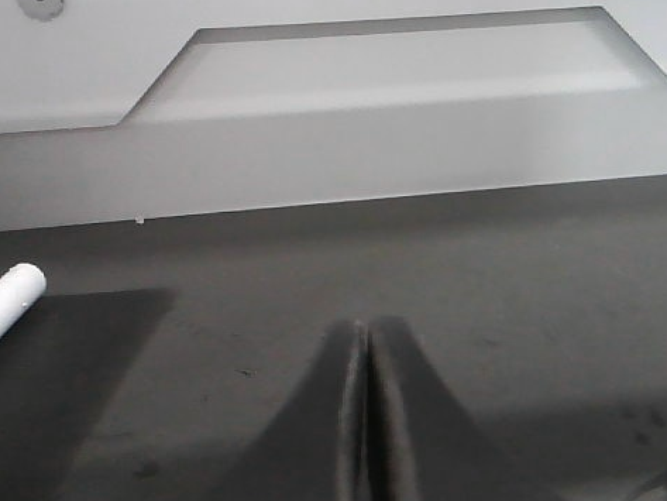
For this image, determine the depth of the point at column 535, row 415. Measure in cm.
46.8 cm.

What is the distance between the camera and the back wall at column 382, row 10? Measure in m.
0.840 m.

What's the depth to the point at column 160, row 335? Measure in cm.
61.9 cm.

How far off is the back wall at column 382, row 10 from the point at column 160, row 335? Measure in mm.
481 mm.

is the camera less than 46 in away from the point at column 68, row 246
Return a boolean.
True

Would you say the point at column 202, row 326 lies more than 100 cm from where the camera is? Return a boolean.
False

